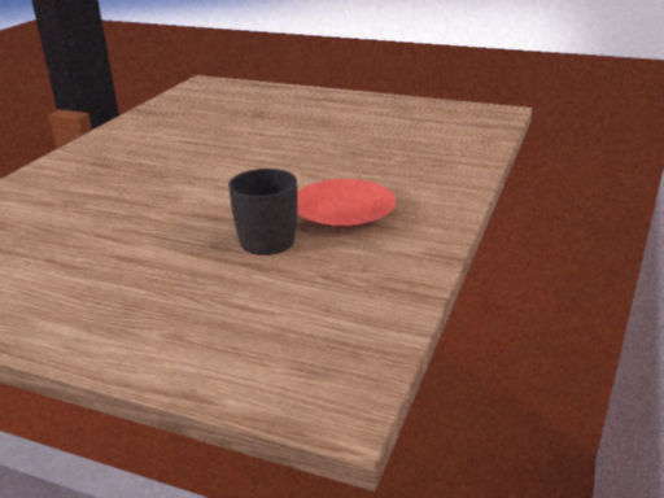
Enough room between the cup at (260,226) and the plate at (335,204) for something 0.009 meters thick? yes
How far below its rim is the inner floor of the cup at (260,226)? 0.081 meters
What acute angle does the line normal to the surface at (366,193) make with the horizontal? 64 deg
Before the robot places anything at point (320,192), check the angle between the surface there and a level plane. 27 deg
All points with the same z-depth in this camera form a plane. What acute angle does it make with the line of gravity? 30 deg
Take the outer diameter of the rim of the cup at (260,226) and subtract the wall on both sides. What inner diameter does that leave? 0.079 meters
